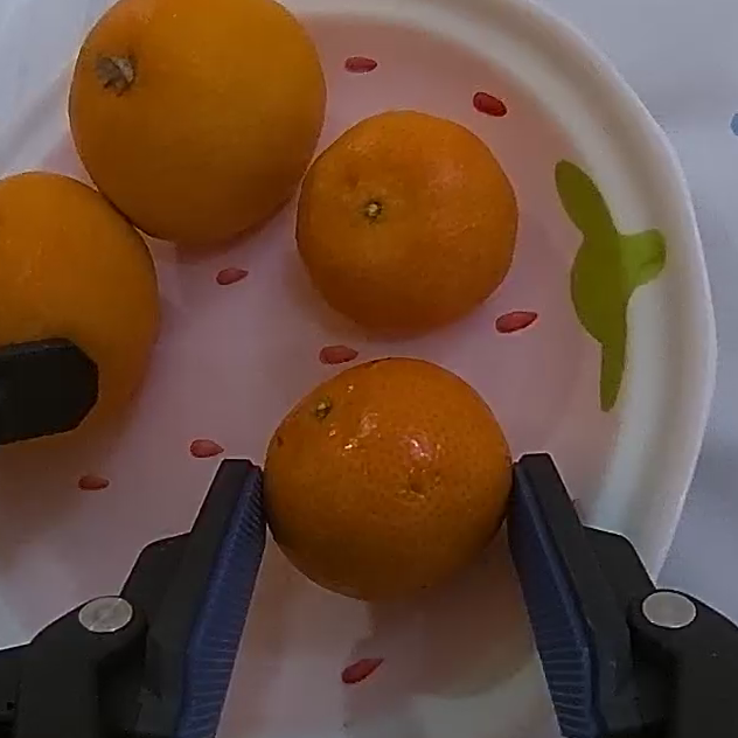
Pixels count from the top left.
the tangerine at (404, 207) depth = 13.1 cm
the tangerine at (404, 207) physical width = 4.3 cm
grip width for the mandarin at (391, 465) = 4.0 cm
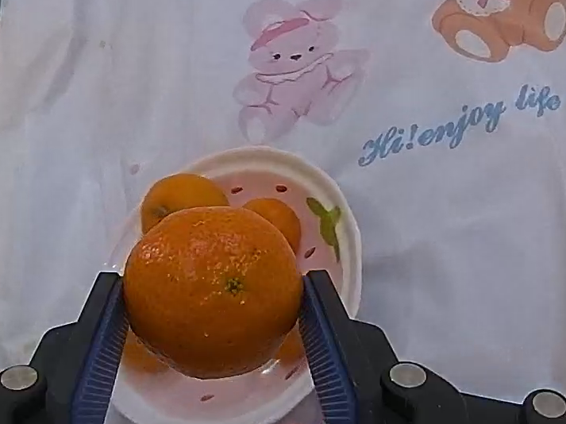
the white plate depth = 27.4 cm
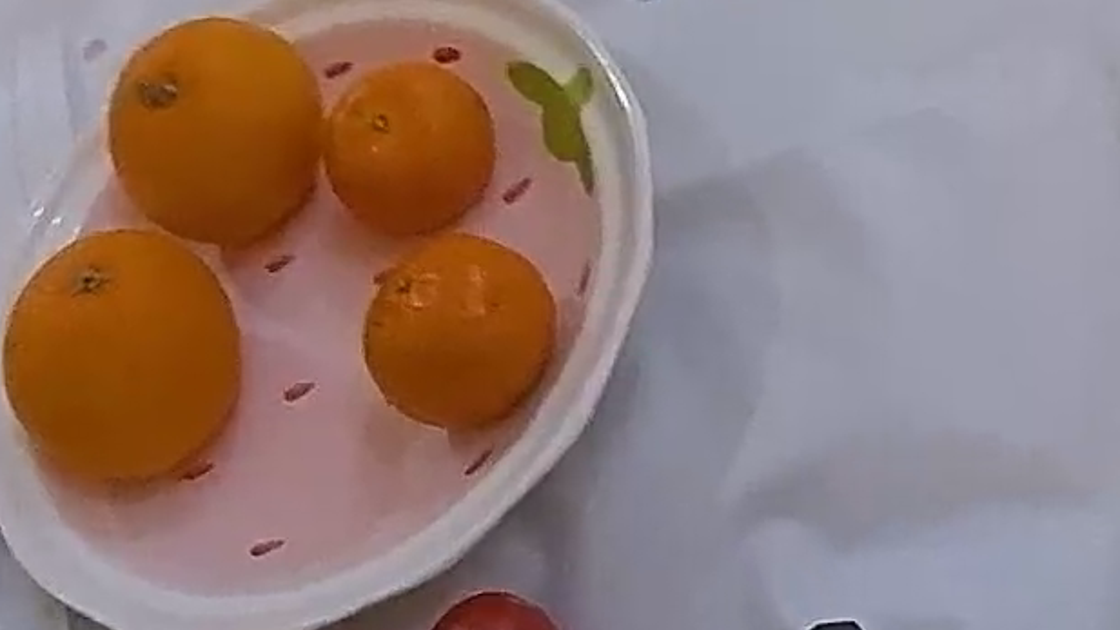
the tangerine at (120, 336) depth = 26.2 cm
